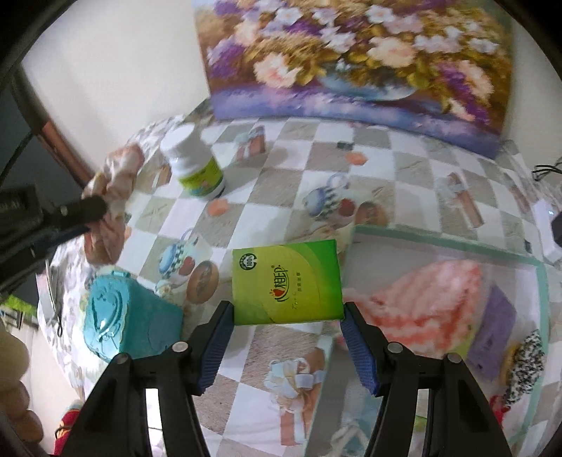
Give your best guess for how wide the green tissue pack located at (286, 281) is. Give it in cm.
6.2
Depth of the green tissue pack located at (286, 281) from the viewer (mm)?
117
